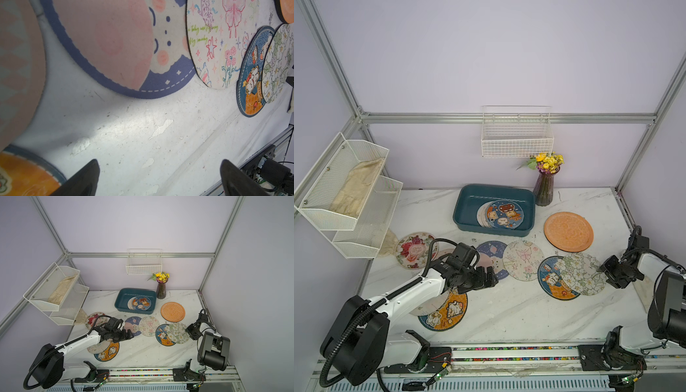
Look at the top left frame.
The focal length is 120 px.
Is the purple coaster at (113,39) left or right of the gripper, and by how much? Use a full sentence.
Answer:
Compared with the fingertips, the purple coaster at (113,39) sits off to the side by 4.3 cm left.
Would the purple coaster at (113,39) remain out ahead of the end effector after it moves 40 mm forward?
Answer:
Yes.
